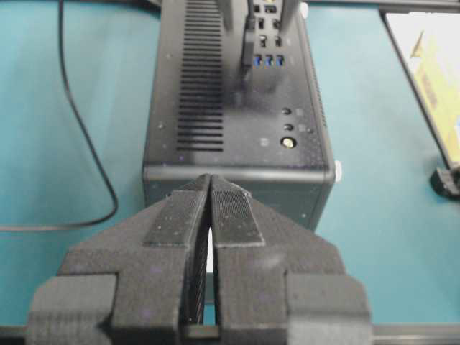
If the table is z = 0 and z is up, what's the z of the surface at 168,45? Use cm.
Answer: It's 19.3 cm up.
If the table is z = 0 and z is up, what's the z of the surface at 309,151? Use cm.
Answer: It's 19.6 cm up.
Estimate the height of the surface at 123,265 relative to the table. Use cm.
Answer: It's 34.8 cm up.
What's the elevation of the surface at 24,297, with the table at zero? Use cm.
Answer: Its height is 0.0 cm.
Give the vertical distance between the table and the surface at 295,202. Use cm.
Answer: It's 16.8 cm up.
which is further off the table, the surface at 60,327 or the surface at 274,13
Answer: It's the surface at 60,327.
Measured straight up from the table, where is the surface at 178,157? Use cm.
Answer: It's 19.3 cm up.
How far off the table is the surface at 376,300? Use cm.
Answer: Its height is 0.0 cm.
